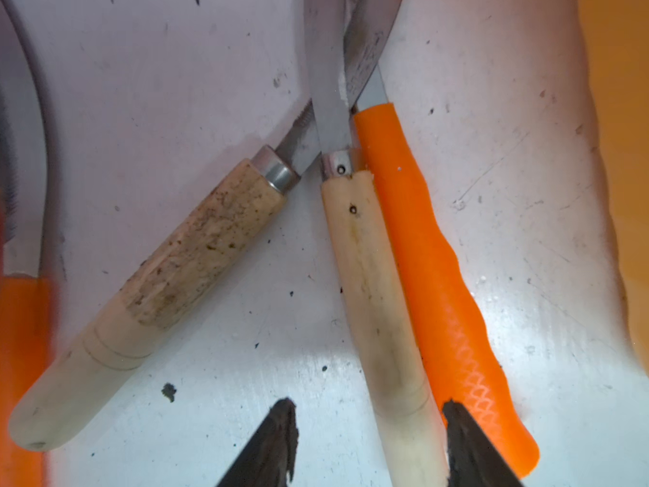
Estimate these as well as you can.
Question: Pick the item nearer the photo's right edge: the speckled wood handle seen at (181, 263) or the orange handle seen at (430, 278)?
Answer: the orange handle

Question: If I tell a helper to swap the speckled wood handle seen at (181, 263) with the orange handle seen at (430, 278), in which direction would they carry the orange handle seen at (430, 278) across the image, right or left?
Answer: left

